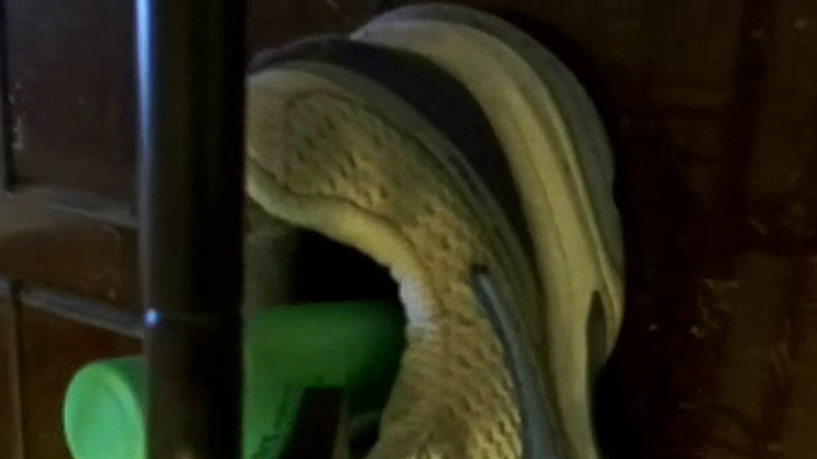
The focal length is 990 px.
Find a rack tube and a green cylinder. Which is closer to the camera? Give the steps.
Rack tube: at (192, 139), depth ~ 13.5 cm
Green cylinder: at (316, 359), depth ~ 21.4 cm
Comparison: 13.5 < 21.4
Closer: rack tube
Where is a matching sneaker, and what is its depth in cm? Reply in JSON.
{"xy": [496, 344], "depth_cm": 21.5}
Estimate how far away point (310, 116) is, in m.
0.205
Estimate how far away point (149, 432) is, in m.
0.152
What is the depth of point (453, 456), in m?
0.209
